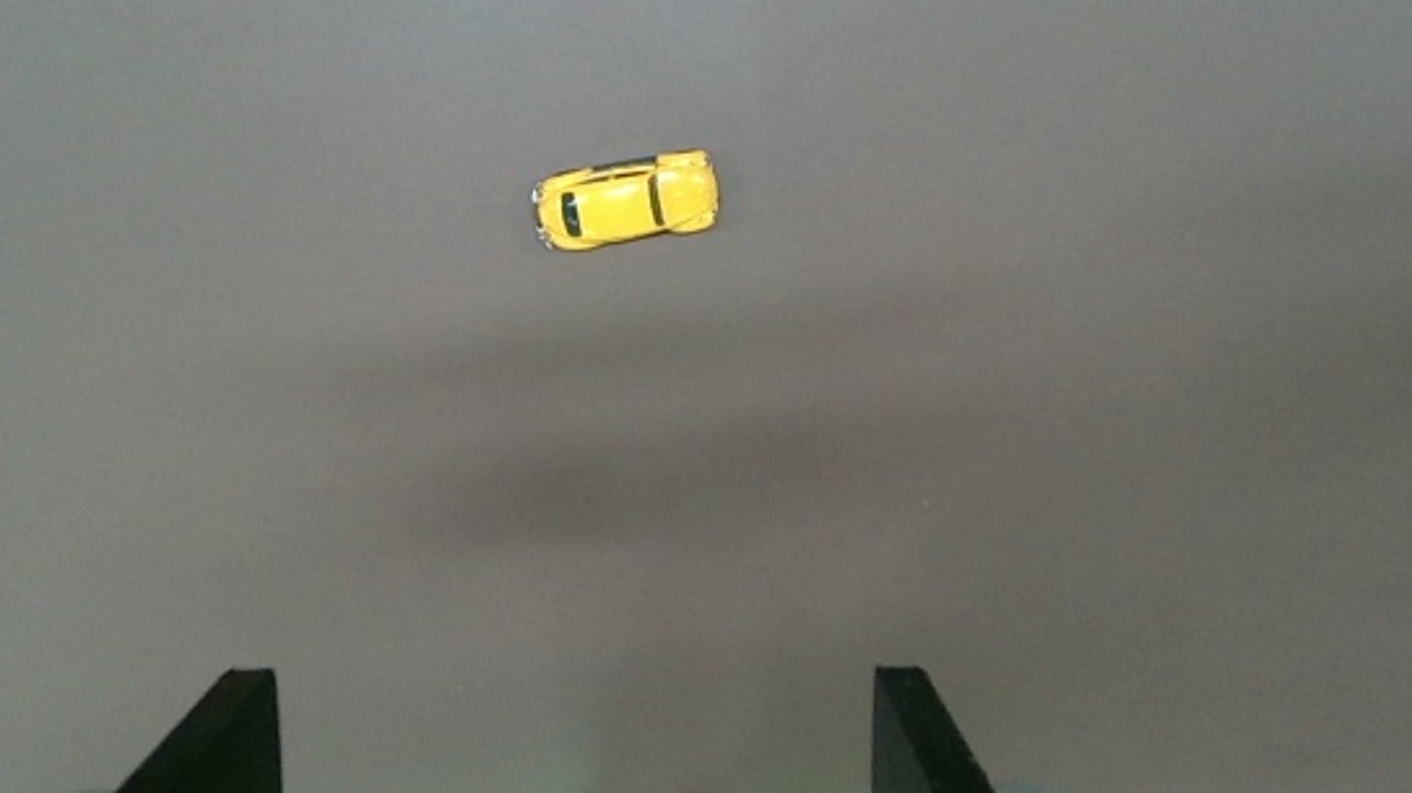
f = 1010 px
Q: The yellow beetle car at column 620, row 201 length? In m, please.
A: 0.106
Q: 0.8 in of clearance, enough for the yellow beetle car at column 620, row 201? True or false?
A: False
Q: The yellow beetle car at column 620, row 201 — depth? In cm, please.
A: 58.0
